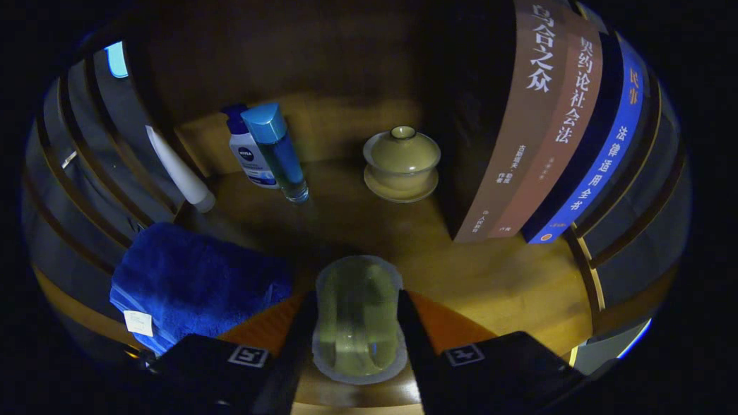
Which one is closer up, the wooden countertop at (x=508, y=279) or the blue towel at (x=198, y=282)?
the blue towel

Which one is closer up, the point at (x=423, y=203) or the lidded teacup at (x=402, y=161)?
the lidded teacup at (x=402, y=161)

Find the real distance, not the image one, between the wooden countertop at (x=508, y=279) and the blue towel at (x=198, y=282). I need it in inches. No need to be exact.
11 in

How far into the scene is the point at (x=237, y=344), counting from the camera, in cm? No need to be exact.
7 cm

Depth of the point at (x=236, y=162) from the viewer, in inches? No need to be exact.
12 in

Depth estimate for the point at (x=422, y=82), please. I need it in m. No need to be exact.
0.23 m

